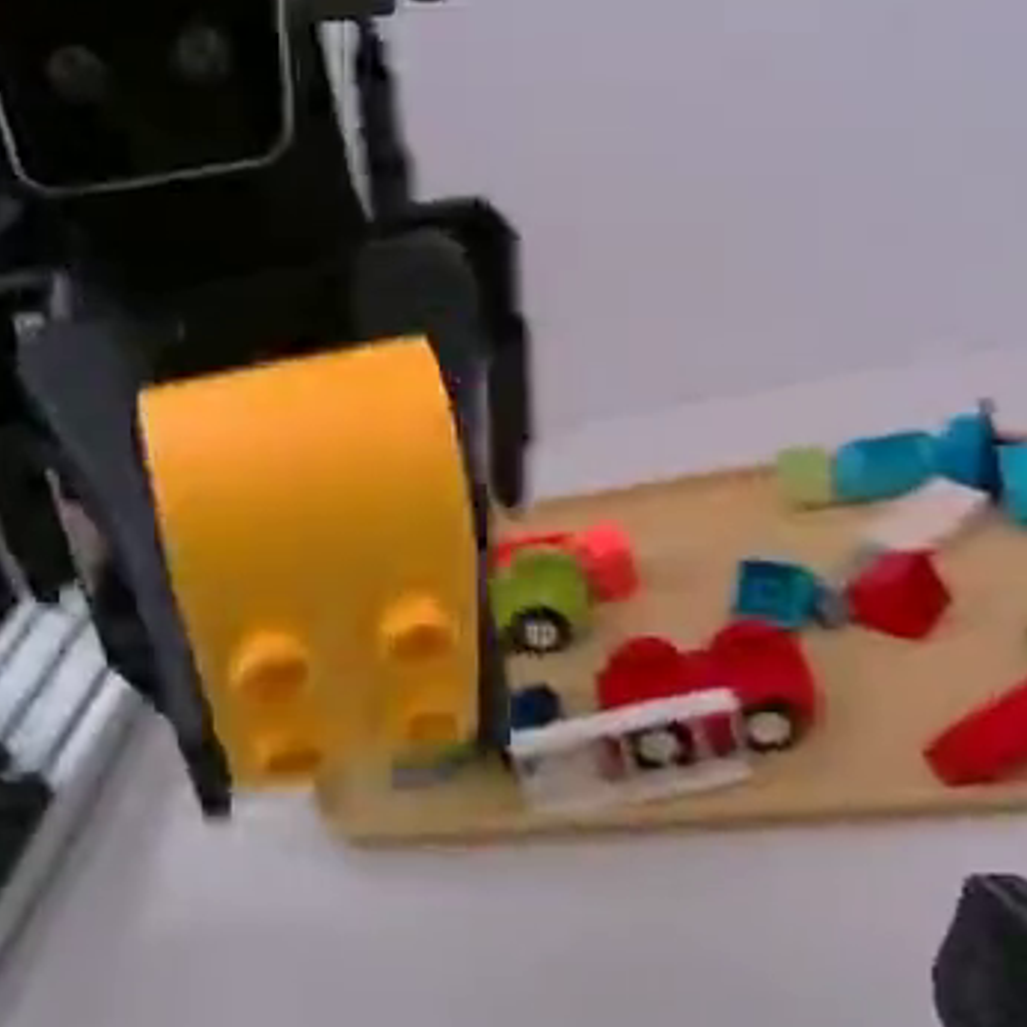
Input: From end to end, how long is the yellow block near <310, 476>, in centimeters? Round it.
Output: 5cm.
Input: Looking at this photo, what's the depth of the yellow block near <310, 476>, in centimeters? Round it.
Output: 12cm.
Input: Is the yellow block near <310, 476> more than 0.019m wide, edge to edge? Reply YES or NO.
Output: YES.
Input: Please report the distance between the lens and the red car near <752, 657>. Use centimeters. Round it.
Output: 52cm.
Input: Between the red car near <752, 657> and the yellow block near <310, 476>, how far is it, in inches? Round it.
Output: 17in.
